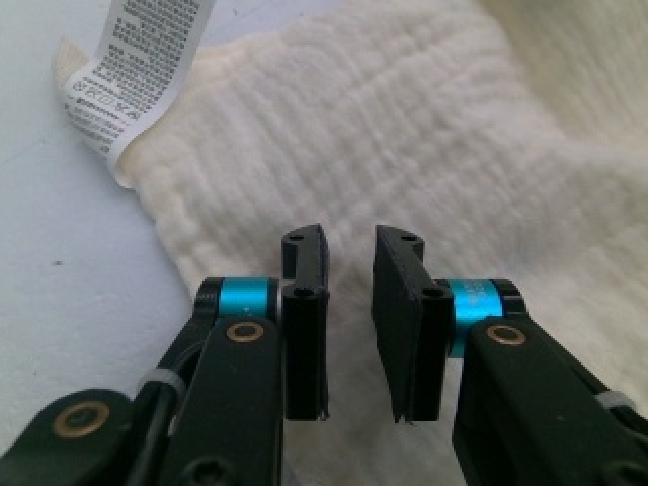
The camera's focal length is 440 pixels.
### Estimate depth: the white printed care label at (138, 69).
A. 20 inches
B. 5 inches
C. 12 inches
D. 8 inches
B. 5 inches

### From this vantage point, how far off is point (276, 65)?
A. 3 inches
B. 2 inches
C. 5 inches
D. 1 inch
C. 5 inches

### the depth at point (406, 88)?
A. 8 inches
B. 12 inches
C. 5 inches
C. 5 inches

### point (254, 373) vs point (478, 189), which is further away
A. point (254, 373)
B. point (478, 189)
B. point (478, 189)

